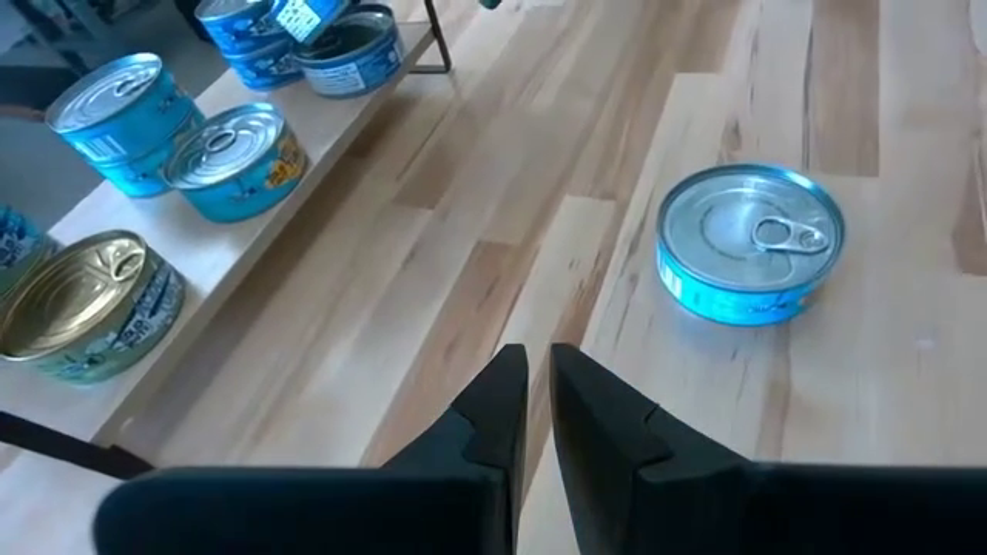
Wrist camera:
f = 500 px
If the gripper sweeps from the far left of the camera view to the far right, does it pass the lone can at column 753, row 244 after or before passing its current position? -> After
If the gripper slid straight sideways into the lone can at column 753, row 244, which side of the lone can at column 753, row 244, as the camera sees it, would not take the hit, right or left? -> Right
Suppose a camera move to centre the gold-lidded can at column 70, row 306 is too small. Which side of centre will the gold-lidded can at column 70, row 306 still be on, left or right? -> Left
